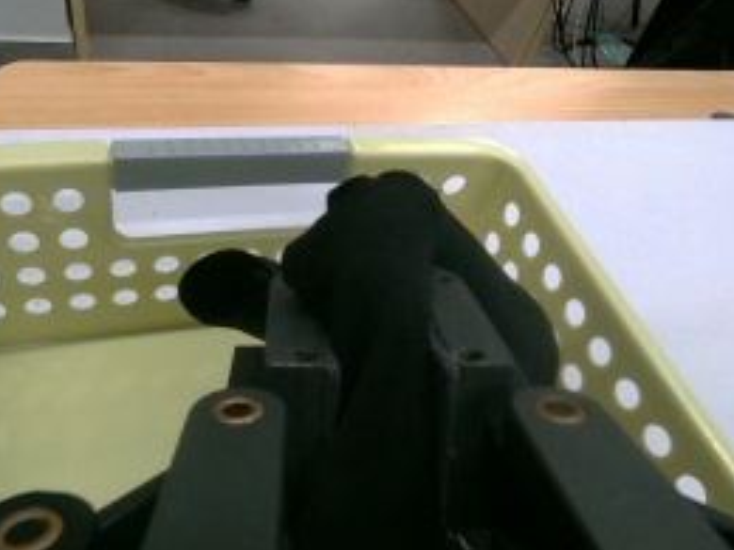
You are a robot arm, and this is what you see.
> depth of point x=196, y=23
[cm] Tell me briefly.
It's about 150 cm away.
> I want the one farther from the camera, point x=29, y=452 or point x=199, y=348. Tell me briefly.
It would be point x=199, y=348.
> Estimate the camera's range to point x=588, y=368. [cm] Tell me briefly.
Its depth is about 20 cm.
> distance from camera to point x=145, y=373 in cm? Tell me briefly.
Close to 22 cm.
